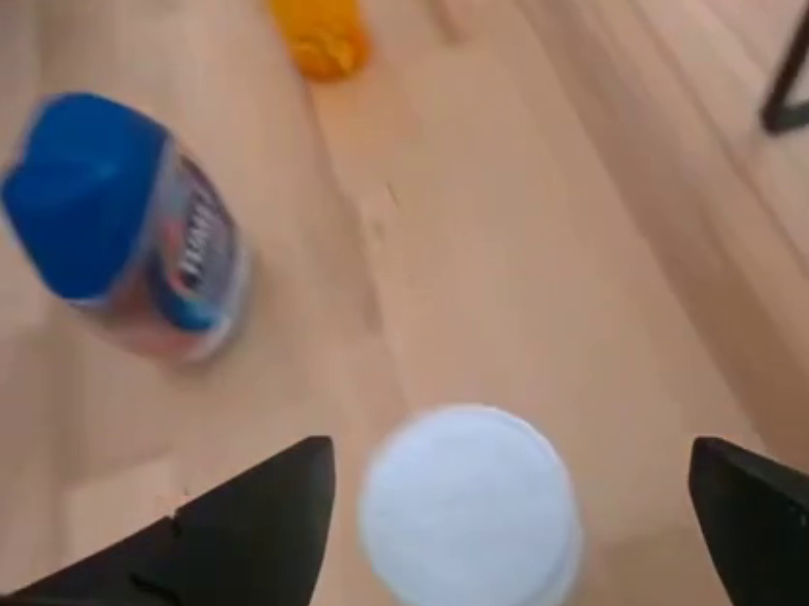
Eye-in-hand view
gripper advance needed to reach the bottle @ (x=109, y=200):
0.092 m.
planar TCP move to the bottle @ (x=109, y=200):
Left: 0.114 m; up: 0.033 m.
